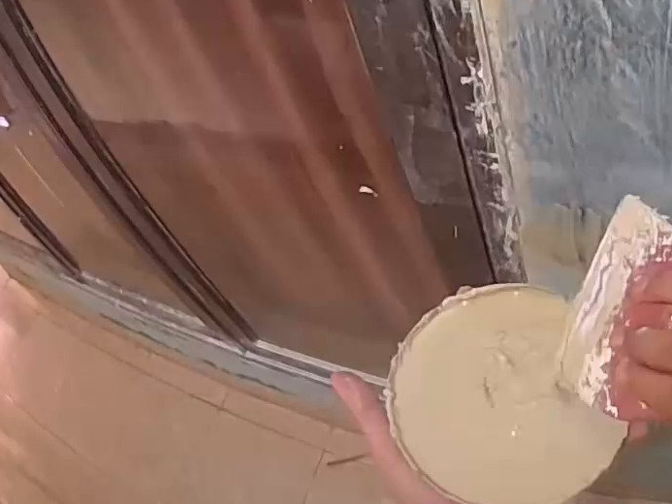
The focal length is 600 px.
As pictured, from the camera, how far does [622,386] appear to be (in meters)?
0.283

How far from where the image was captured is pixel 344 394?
1.254ft

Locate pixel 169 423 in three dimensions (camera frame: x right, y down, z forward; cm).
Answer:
(-57.4, 55.8, 186.0)

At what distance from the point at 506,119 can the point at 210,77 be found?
2.262 ft

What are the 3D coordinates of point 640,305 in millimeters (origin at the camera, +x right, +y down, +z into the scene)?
(157, 31, 282)

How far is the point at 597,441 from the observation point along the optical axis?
12.60 inches

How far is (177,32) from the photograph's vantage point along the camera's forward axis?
942mm

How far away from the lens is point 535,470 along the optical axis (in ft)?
1.069

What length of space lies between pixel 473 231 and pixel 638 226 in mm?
305

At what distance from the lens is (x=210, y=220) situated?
1.333 meters

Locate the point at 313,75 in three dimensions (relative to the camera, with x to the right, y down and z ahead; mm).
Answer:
(-44, -278, 936)

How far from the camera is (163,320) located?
1.597 metres

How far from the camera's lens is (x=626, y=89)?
1.202 feet

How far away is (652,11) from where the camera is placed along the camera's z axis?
0.307 m
